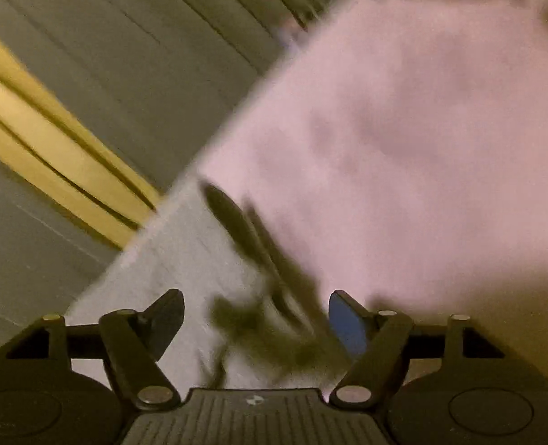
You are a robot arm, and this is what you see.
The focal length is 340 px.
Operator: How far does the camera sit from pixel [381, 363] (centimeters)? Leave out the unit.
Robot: 7.0
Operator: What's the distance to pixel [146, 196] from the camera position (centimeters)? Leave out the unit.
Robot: 112.2
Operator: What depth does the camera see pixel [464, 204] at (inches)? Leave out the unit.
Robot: 8.3
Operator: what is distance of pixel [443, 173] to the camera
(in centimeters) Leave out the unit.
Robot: 23.4
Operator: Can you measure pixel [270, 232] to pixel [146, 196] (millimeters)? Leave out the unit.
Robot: 921
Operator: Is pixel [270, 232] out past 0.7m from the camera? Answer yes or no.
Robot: No
